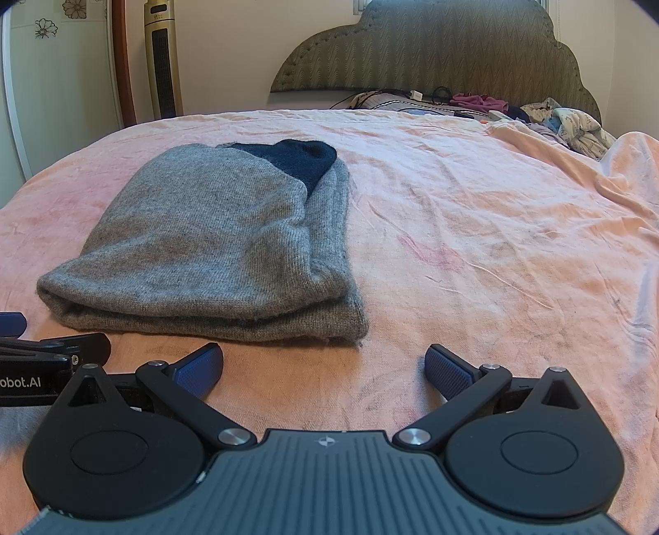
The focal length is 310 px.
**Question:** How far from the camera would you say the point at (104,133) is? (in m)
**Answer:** Around 1.048 m.

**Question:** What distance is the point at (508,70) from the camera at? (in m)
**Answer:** About 1.102 m from the camera.

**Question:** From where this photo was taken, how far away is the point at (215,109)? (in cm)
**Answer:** 122.5 cm, roughly.

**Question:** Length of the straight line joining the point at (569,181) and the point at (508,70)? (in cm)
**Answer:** They're about 128.8 cm apart.

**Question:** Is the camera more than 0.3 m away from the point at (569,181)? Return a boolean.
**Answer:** true

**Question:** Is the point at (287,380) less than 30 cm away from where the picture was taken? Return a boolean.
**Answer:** true

